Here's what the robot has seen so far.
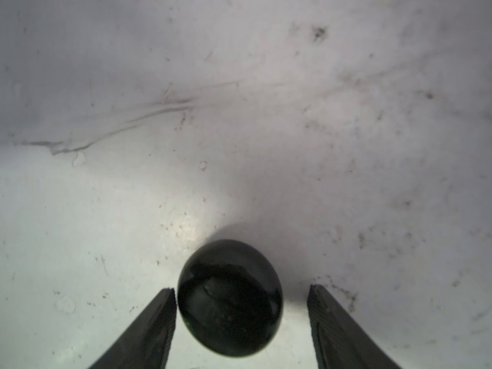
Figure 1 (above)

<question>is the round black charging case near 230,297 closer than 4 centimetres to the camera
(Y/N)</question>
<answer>N</answer>
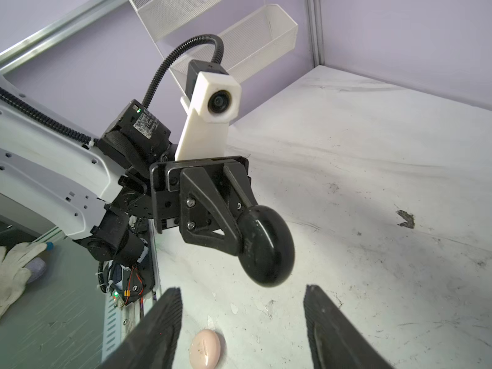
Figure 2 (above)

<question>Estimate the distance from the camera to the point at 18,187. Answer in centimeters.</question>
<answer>28 centimetres</answer>
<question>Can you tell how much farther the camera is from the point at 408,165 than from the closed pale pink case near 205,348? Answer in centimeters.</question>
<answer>8 centimetres</answer>
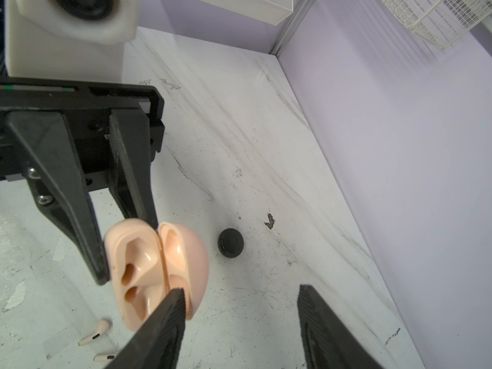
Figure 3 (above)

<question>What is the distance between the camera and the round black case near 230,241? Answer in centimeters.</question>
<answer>38 centimetres</answer>
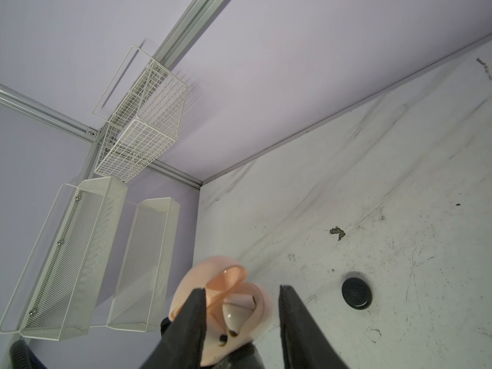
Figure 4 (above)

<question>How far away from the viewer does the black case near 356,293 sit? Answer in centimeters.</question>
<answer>38 centimetres</answer>
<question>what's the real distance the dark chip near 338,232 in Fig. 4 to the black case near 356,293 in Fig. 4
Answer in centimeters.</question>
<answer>11 centimetres</answer>
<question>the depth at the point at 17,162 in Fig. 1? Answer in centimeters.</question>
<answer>13 centimetres</answer>
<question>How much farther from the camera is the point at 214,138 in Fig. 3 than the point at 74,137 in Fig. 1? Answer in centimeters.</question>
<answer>36 centimetres</answer>
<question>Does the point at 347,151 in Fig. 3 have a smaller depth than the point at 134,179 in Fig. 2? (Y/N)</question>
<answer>N</answer>
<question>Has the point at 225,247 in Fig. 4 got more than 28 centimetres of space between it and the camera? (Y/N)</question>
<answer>Y</answer>
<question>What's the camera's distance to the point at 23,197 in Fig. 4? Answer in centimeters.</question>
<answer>50 centimetres</answer>
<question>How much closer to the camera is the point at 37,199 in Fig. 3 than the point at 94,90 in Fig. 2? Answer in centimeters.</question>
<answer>41 centimetres</answer>
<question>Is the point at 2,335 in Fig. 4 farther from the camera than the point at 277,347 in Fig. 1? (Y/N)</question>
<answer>Y</answer>
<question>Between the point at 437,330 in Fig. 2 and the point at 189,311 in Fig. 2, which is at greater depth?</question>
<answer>the point at 189,311 in Fig. 2</answer>
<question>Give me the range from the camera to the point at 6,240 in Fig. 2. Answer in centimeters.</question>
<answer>94 centimetres</answer>
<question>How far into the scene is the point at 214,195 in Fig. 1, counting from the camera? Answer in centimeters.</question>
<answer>10 centimetres</answer>
